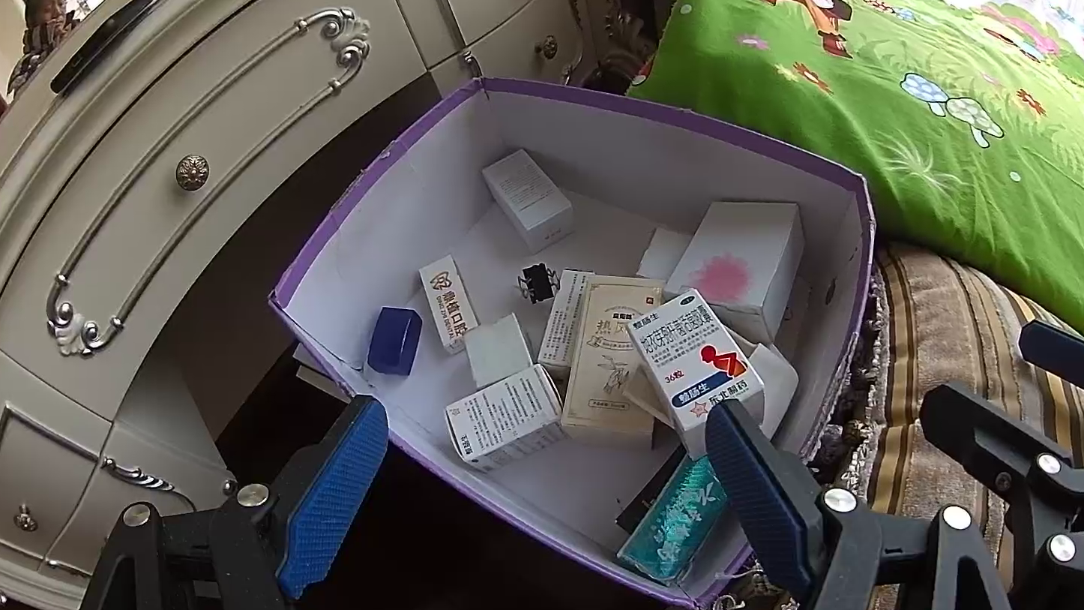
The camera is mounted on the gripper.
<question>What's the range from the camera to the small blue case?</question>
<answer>About 33.0 centimetres</answer>
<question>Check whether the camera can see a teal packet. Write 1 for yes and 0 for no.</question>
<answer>1</answer>
